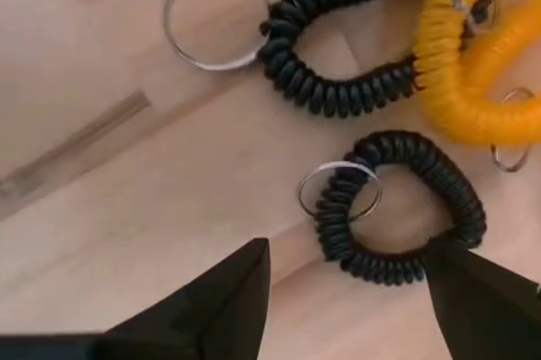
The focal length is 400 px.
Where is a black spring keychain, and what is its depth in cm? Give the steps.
Location: (400, 148)
Endpoints: (323, 250), (459, 168)
Size in the image = √((459 - 323)² + (250 - 168)²) = 159 px
Real size ≈ 4.7 cm
Distance from the camera = focal length · real size / size in the image = 400 · 4.7 / 159 = 11.8 cm
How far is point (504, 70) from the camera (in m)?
0.111
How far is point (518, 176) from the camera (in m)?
0.128
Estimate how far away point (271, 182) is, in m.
0.115
